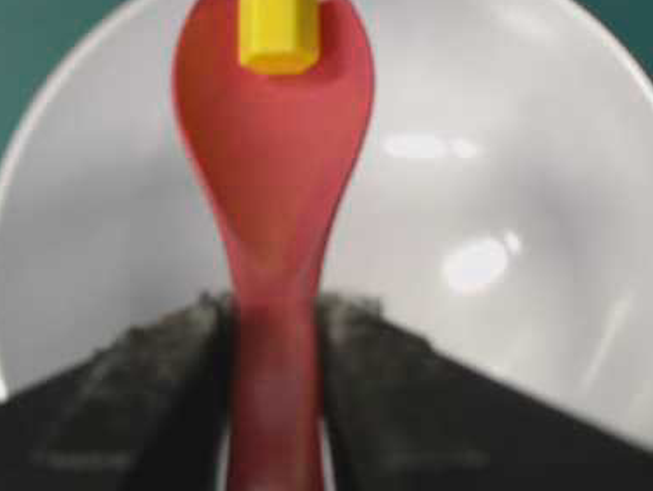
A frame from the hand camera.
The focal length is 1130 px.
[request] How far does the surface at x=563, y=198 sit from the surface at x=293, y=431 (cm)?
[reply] That's roughly 12.5 centimeters.
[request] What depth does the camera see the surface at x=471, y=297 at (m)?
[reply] 0.270 meters.
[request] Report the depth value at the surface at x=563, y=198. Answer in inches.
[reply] About 10.1 inches.
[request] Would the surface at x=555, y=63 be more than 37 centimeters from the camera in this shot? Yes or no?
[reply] no
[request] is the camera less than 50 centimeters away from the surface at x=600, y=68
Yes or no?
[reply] yes
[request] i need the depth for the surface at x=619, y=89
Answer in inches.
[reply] The surface at x=619, y=89 sits about 9.3 inches away.
